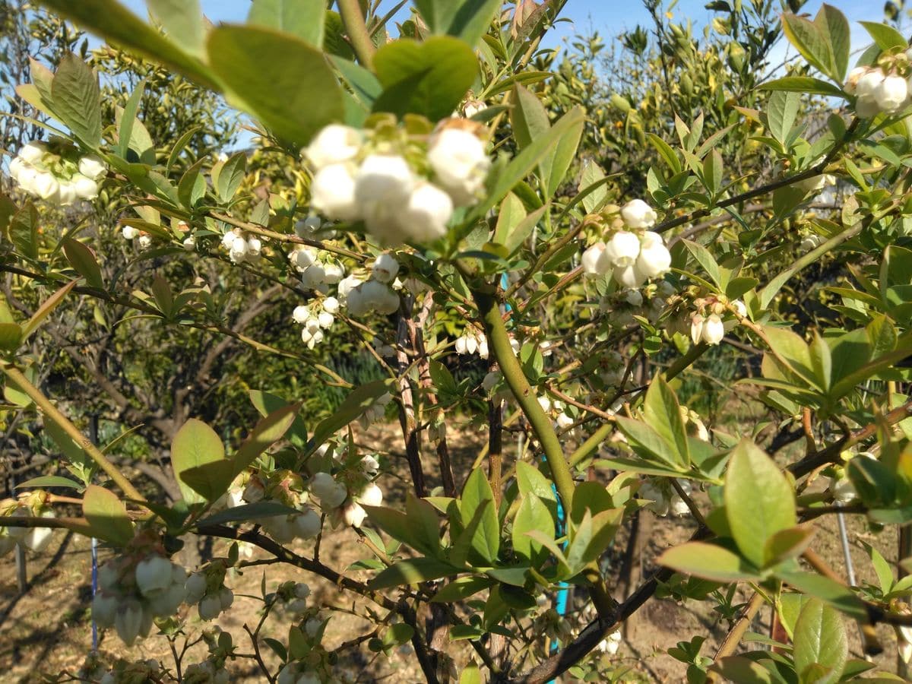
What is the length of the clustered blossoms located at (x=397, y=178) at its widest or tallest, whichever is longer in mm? around 33mm
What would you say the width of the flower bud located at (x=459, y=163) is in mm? Best guess: 11mm.
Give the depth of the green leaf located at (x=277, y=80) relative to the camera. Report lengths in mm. Depth: 151mm.
